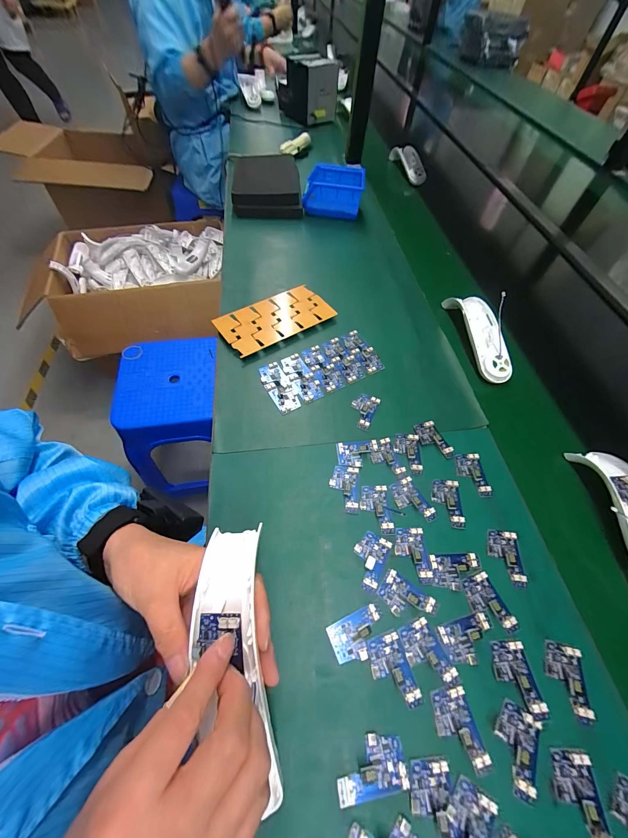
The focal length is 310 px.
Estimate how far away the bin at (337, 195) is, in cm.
73.8
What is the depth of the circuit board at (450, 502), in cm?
38.2
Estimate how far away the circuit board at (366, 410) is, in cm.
44.8
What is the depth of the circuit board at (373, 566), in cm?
34.3
